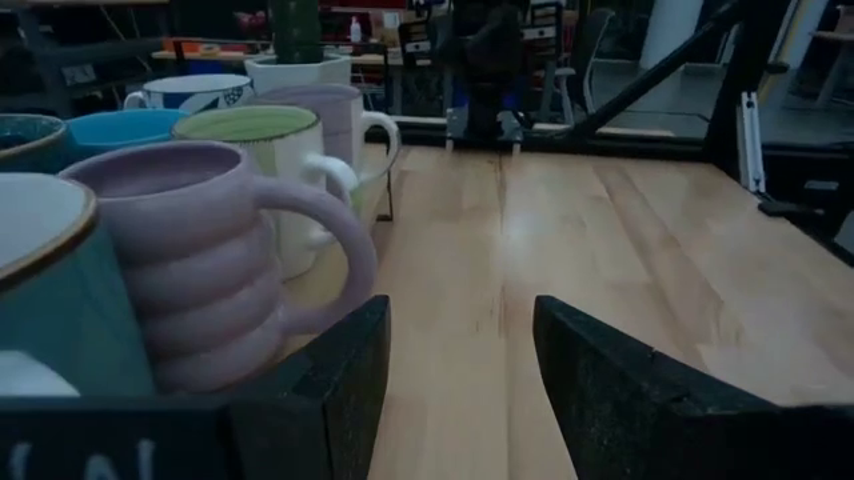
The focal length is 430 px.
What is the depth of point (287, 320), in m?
0.222
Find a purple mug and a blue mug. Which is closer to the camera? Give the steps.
Purple mug: pixel (184, 198), depth ~ 16.3 cm
Blue mug: pixel (194, 94), depth ~ 32.6 cm
Comparison: 16.3 < 32.6
Closer to the camera: purple mug
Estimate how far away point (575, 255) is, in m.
0.427
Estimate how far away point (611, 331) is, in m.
0.082
